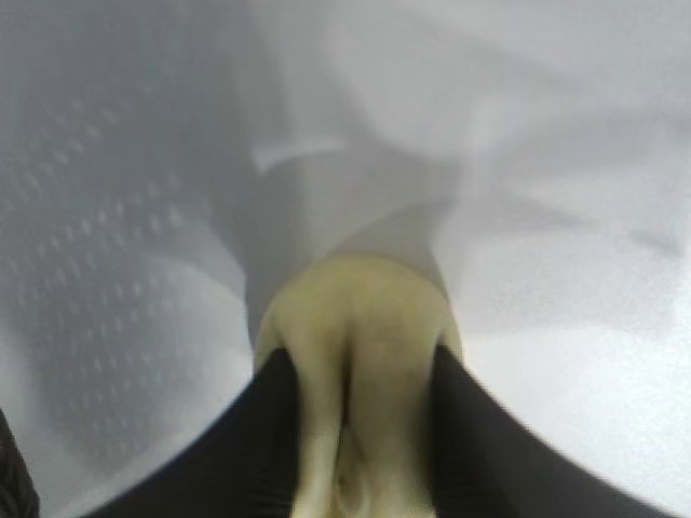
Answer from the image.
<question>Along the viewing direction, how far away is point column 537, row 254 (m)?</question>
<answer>approximately 0.138 m</answer>
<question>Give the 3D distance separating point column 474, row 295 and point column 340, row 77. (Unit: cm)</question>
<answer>approximately 6.4 cm</answer>
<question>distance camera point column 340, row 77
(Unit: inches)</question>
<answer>approximately 5.1 in</answer>
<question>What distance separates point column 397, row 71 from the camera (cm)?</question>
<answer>approximately 12.7 cm</answer>
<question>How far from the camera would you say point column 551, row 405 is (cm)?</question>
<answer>approximately 15.2 cm</answer>
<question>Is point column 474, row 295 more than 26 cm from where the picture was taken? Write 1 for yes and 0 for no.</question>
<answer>0</answer>
